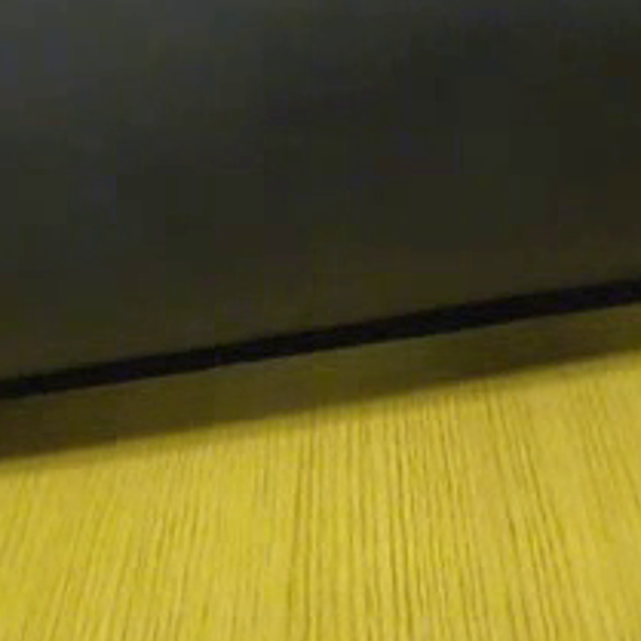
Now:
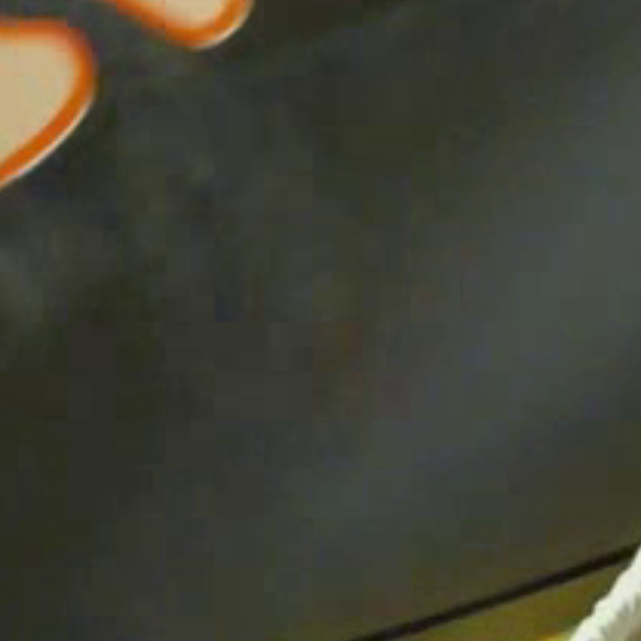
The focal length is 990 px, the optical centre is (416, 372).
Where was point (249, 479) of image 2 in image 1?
out of view
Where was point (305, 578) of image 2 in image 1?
out of view
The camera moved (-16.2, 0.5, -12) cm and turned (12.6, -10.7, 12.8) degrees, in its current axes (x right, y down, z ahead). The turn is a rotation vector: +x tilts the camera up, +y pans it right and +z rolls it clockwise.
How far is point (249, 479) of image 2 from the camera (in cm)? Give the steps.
Match in image 1: out of view, so can't triangulate
Depth: about 41.8 cm
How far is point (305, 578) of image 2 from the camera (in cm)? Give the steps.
Match in image 1: out of view, so can't triangulate
Depth: about 44.8 cm
